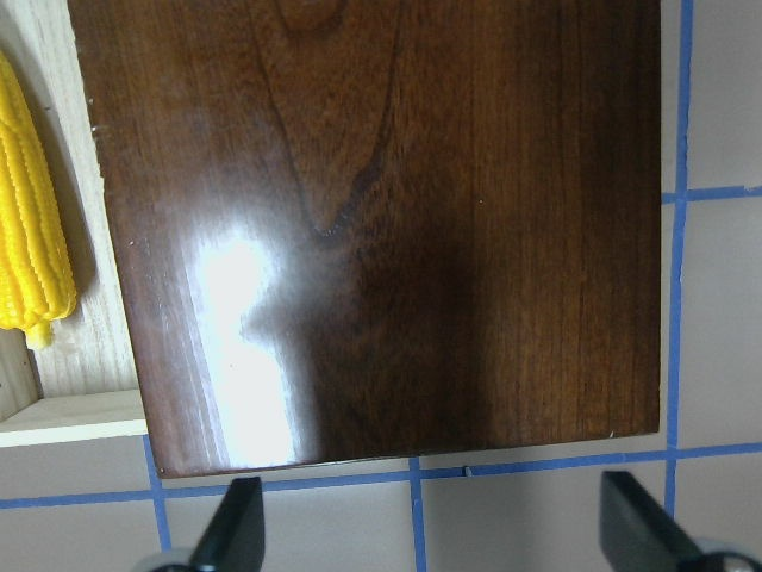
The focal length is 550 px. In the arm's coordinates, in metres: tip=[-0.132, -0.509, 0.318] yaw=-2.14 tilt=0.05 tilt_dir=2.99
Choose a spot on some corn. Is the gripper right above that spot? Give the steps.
Corn: at (38, 294)
Going straight down, the gripper lands at: (406, 370)
Offset right in the picture ≈ -0.256 m
Offset up in the picture ≈ 0.023 m
Picture right, in the arm's axes = (cos(yaw), sin(yaw)) = (cos(-2.14), sin(-2.14)) = (-0.539, -0.842)
Picture up, in the arm's axes = (-sin(yaw), cos(yaw)) = (0.842, -0.539)
Move = offset right × picture right + offset up × picture up = -0.256 × (-0.539, -0.842) + 0.023 × (0.842, -0.539) = (0.157, 0.203) m
Goal = tip + move = (-0.132, -0.509) + (0.157, 0.203) = (0.025, -0.306) m
Distance to move = √(0.157² + 0.203²) = 0.257 m
Lined up (within 0.02 m)? 0.257 ≥ 0.02, so no
